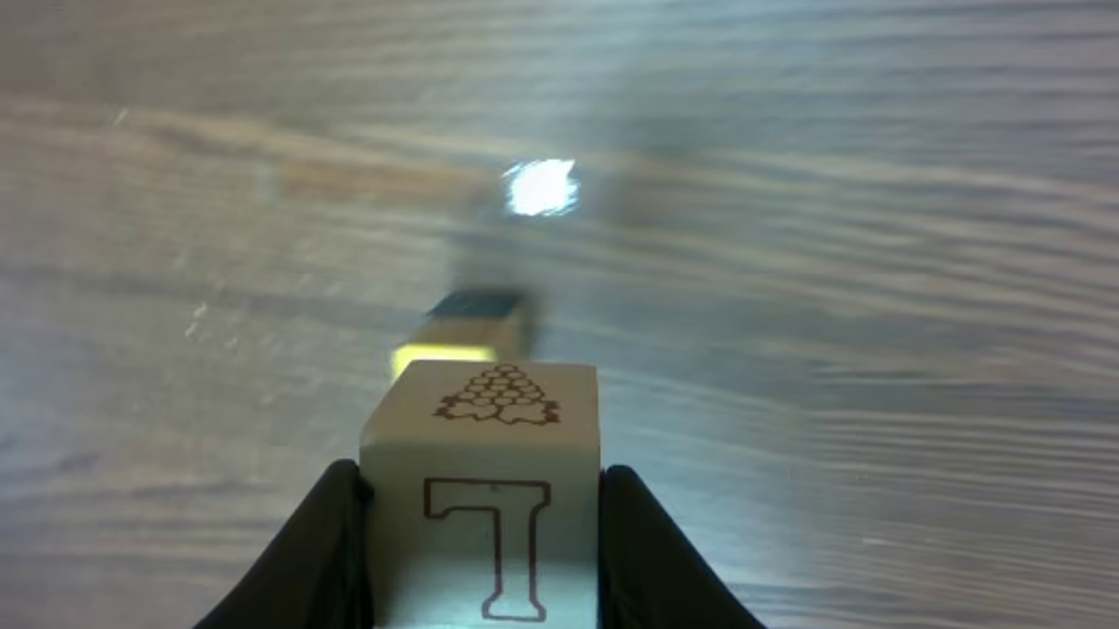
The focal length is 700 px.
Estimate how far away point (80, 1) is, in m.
0.290
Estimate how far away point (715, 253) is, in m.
0.254
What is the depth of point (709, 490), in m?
0.271
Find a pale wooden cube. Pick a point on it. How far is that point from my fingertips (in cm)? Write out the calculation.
Where the fingertips would meet: pixel (504, 501), depth ≈ 9.5 cm
Pale wooden cube: pixel (480, 431), depth ≈ 8.7 cm
Ahead = object depth - fingertip depth = 8.7 - 9.5 = -0.8 cm
Right of the fingertips ≈ -0.3 cm
Down from the fingertips ≈ -1.2 cm
Straight-line distance = sqrt(ahead^2 + right^2 + down^2) = sqrt((-0.8)^2 + (-0.3)^2 + (-1.2)^2) = 1.5 cm
